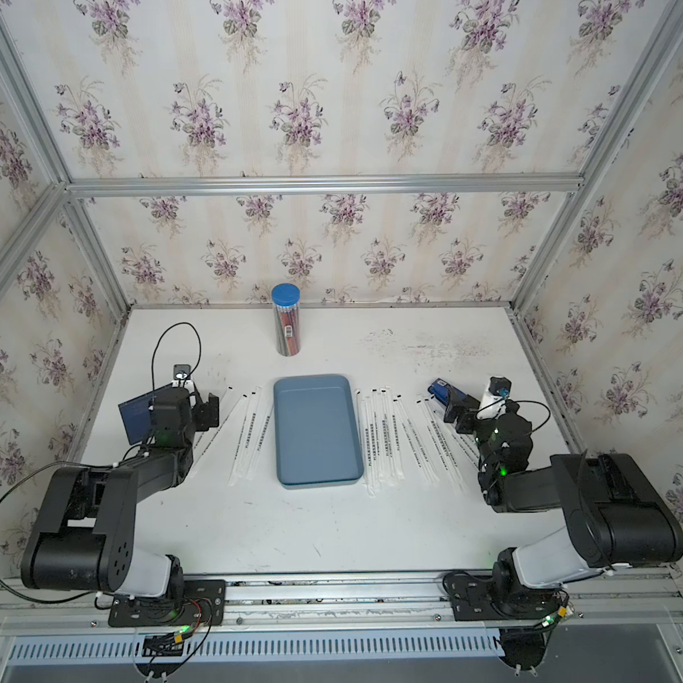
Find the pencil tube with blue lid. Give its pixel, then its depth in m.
(286, 297), 0.978 m
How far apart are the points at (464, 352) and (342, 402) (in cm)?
37.8
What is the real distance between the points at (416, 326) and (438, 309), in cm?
10.3
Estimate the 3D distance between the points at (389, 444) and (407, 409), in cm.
10.8
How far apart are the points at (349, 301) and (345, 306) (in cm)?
1.9
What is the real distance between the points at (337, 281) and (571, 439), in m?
0.721
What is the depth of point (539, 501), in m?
0.601
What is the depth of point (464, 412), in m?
0.827
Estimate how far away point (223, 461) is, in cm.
92.6
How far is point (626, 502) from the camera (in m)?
0.511
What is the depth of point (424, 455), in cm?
93.4
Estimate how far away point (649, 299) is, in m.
0.846
